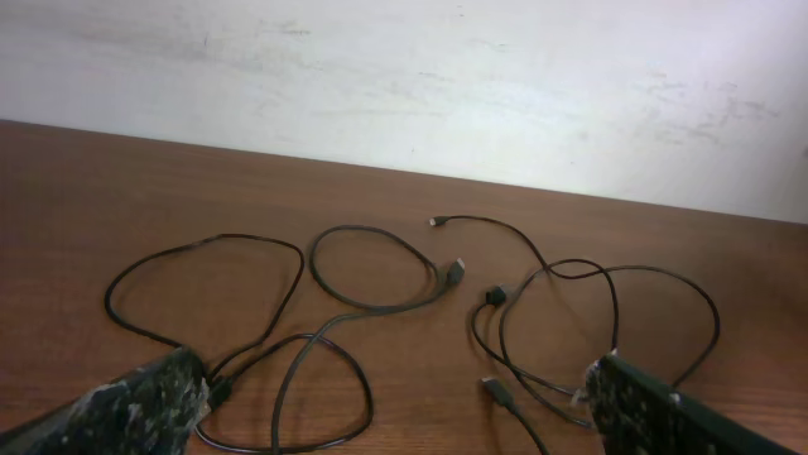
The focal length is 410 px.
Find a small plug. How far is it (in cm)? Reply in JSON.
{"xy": [493, 386], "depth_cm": 30.8}
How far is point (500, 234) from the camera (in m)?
0.52
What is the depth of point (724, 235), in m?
0.67
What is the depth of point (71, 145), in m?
0.50
